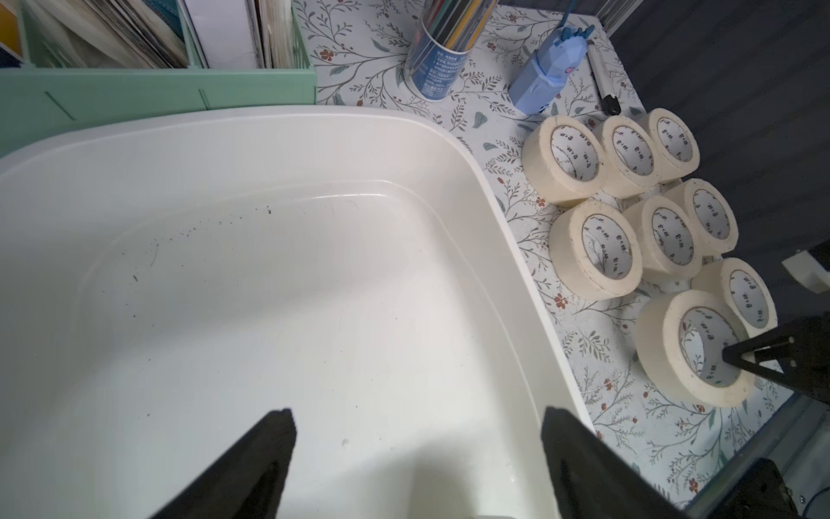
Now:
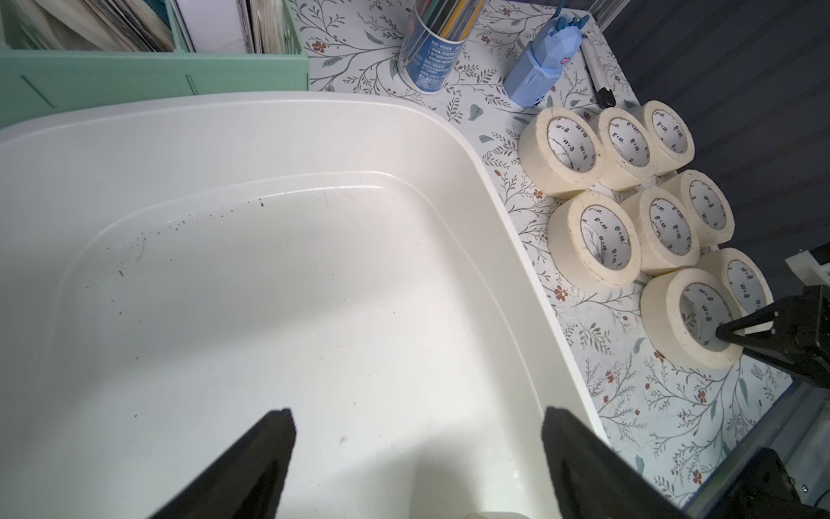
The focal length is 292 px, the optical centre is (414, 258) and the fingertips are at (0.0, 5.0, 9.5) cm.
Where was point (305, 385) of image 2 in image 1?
[307, 387]
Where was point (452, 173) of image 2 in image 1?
[454, 182]
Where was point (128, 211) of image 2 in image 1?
[142, 218]
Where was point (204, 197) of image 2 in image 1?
[215, 204]
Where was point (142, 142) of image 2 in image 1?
[157, 155]
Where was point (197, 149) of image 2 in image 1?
[208, 160]
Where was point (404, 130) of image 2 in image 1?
[406, 141]
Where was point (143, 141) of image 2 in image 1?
[158, 154]
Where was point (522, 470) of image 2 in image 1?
[519, 475]
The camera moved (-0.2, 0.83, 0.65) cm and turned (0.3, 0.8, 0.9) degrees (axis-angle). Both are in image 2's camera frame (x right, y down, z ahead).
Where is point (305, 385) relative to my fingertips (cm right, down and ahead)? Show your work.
Same point in image 1: (307, 387)
Lens distortion: small
With the camera's turn undone = (307, 387) rotated by (-0.3, -0.8, -0.9) degrees = (304, 391)
Shift in y = 391 − 385 = 6 px, too small to triangulate
Depth ≈ 23.5 cm
Right of the camera ≈ -8.8 cm
Down from the camera ≈ 9.5 cm
From the fingertips = (right, down, depth) − fingertips = (-8.8, 9.5, 23.5) − (0.0, 5.0, 9.5) = (-8.8, 4.5, 14.0) cm
If I closed now, would that point be between the fingertips? no
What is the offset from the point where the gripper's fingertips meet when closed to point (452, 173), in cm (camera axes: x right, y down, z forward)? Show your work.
Same point in image 1: (454, 182)
Lens distortion: small, but non-square pixels can throw off triangulation
Depth ≈ 26.5 cm
Right of the camera ≈ 3.5 cm
Down from the camera ≈ -7.3 cm
From the fingertips = (right, down, depth) − fingertips = (3.5, -7.3, 26.5) − (0.0, 5.0, 9.5) = (3.5, -12.3, 17.0) cm
If I closed now, would that point be between the fingertips? no
